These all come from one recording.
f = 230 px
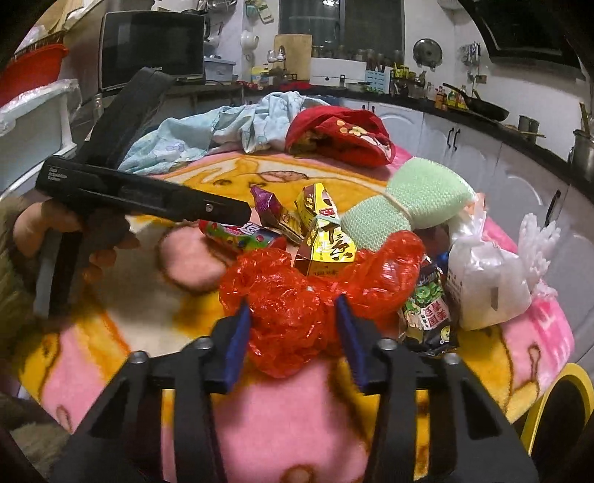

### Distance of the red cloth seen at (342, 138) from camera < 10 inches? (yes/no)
no

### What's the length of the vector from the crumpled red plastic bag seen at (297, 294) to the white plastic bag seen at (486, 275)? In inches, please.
4.3 inches

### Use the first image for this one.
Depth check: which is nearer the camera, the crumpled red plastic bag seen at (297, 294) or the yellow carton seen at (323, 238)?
the crumpled red plastic bag

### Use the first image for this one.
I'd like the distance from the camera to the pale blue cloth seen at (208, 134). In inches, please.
17.9 inches

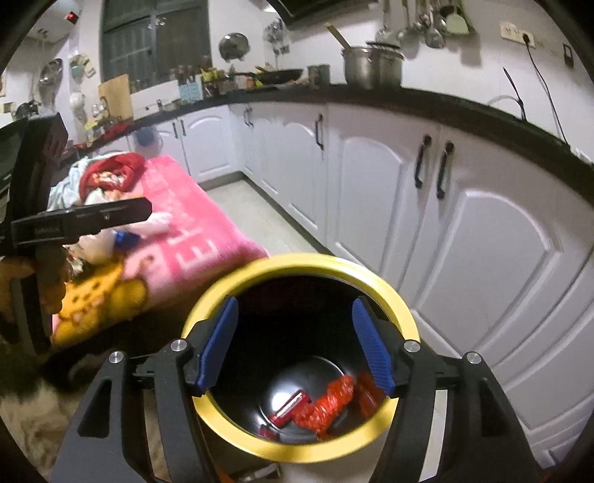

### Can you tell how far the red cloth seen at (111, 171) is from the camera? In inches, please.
18.3 inches

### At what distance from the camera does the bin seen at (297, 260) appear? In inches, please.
13.0 inches

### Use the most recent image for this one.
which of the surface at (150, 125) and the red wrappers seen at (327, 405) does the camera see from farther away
the surface at (150, 125)

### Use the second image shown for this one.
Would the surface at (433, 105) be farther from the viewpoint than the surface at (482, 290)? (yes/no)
no

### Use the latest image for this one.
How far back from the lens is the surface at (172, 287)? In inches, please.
10.1 inches

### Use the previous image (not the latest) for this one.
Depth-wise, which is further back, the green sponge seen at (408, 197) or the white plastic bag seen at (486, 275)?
the green sponge

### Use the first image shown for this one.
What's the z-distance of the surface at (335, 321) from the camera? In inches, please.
4.3 inches

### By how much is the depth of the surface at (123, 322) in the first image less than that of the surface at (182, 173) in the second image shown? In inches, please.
16.3 inches

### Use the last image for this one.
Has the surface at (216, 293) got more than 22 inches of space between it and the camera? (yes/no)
no

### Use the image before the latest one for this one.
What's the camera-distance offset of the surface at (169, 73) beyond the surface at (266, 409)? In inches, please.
14.9 inches

